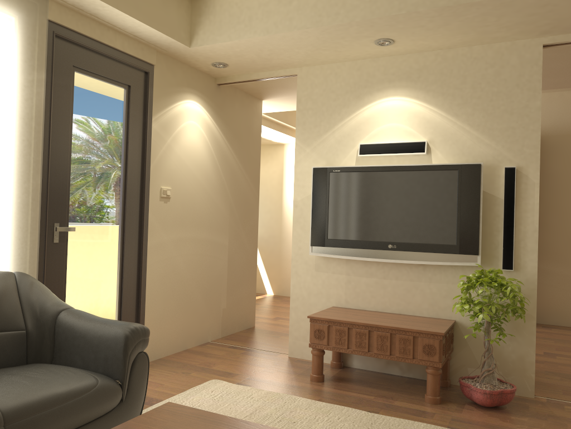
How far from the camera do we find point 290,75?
4535 mm

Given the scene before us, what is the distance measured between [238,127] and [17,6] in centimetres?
256

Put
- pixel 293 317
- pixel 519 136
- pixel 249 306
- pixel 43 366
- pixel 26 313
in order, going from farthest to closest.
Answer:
pixel 249 306
pixel 293 317
pixel 519 136
pixel 26 313
pixel 43 366

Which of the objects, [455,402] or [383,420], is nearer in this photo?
[383,420]

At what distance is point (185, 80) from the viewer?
4.48m

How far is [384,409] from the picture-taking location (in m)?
3.24

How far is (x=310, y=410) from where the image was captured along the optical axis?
125 inches

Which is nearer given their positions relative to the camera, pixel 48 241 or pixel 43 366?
pixel 43 366

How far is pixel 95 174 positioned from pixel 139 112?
66cm

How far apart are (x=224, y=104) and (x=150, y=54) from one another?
113 cm

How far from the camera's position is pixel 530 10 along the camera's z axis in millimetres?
3161

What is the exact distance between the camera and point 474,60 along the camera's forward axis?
12.4ft

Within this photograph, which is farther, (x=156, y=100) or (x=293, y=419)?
(x=156, y=100)

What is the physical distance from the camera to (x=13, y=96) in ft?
9.82

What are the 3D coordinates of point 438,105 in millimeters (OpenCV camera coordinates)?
(1205, -857, 3906)

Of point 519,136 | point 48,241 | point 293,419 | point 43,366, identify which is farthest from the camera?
point 519,136

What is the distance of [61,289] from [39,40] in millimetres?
1634

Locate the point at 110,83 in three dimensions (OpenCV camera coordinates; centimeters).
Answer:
(-133, -99, 375)

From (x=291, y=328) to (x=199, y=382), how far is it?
106 centimetres

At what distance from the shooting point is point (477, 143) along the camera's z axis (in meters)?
3.77

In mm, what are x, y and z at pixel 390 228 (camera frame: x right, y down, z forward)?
(832, 113, 3934)

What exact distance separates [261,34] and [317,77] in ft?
2.64

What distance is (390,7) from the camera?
3299mm
